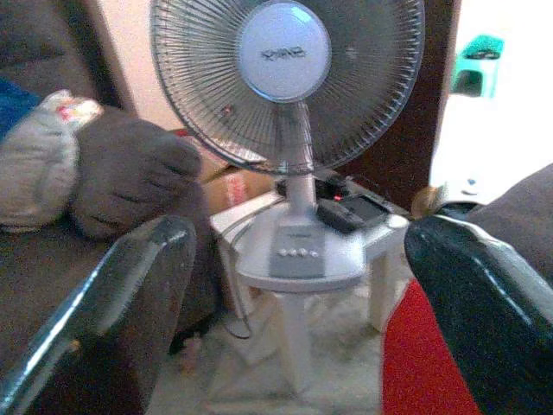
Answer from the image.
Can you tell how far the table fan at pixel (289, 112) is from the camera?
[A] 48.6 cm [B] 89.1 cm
A
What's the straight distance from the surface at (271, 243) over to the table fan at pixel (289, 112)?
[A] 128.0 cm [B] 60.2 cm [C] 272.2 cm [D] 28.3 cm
D
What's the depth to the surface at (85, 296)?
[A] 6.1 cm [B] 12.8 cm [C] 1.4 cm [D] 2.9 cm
A
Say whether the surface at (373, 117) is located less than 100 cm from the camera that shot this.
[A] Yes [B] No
A
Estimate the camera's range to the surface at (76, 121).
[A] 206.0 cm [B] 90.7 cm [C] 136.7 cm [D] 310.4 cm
B
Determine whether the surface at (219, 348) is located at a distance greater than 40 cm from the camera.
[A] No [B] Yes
B
